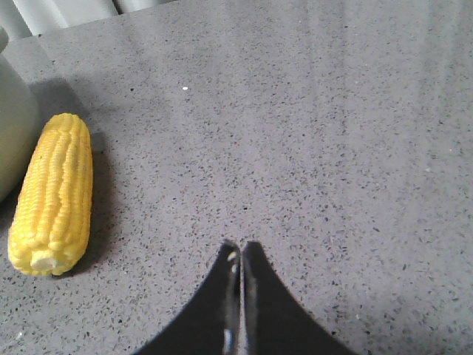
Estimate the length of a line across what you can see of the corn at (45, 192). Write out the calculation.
Real size ≈ 4.9 cm
Edge pixels: (22, 186), (90, 205)
Size in the image = √((90 − 22)² + (205 − 186)²) = 71 px
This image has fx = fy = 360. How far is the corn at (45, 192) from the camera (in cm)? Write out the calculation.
Depth = focal length × real size ÷ size in the image = 360 × 4.9 ÷ 71 = 24.8 cm
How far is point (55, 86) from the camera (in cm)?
45.7
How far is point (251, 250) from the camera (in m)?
0.109
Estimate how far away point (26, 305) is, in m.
0.248
